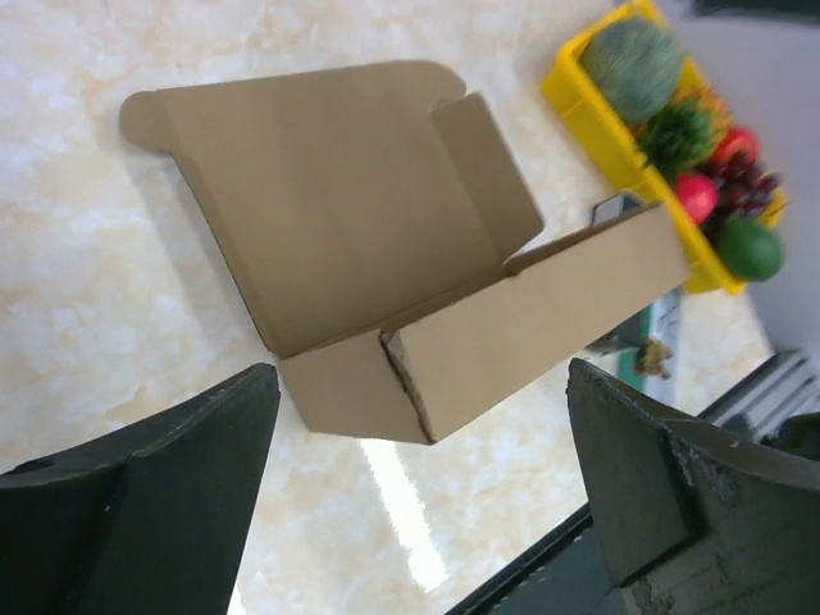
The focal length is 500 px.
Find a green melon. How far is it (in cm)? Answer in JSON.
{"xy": [633, 58], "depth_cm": 55.6}
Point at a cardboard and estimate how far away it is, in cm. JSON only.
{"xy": [363, 195], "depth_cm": 46.8}
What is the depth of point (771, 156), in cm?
72.1
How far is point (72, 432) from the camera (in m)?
0.322
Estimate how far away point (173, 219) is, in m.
0.383
